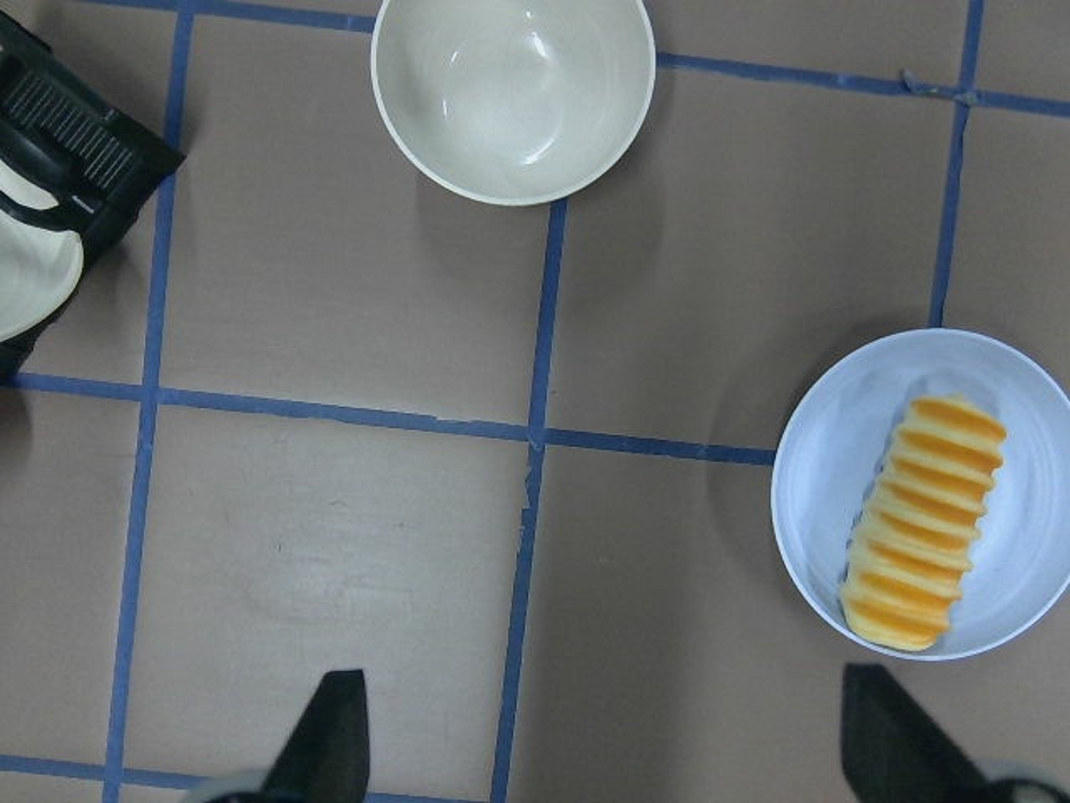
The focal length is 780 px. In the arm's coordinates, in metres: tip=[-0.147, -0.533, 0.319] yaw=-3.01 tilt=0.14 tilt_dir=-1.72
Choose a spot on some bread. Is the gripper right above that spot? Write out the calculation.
Bread: pixel (915, 531)
Going straight down, the gripper lands at: (544, 506)
Error right in the picture ≈ 0.211 m
Error up in the picture ≈ -0.013 m
Picture right, in the arm's axes = (cos(yaw), sin(yaw)) = (cos(-3.01), sin(-3.01)) = (-0.991, -0.131)
Picture up, in the arm's axes = (-sin(yaw), cos(yaw)) = (0.131, -0.991)
Move = error right * picture right + error up * picture up = 0.211 * (-0.991, -0.131) + (-0.013) * (0.131, -0.991) = (-0.211, -0.015) m
New position = tip + move = (-0.147, -0.533) + (-0.211, -0.015) = (-0.358, -0.548) m
Length of the move = sqrt((-0.211)^2 + (-0.015)^2) = 0.212 m
Lined up (within 0.02 m)? 0.212 >= 0.02, so no
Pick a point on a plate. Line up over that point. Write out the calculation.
Plate: pixel (830, 450)
Going straight down, the gripper lands at: (544, 506)
Error right in the picture ≈ 0.179 m
Error up in the picture ≈ 0.032 m
Picture right, in the arm's axes = (cos(yaw), sin(yaw)) = (cos(-3.01), sin(-3.01)) = (-0.991, -0.131)
Picture up, in the arm's axes = (-sin(yaw), cos(yaw)) = (0.131, -0.991)
Move = error right * picture right + error up * picture up = 0.179 * (-0.991, -0.131) + 0.032 * (0.131, -0.991) = (-0.173, -0.055) m
New position = tip + move = (-0.147, -0.533) + (-0.173, -0.055) = (-0.320, -0.588) m
Length of the move = sqrt((-0.173)^2 + (-0.055)^2) = 0.182 m
Already lined up (within 0.02 m)? 0.182 >= 0.02, so no
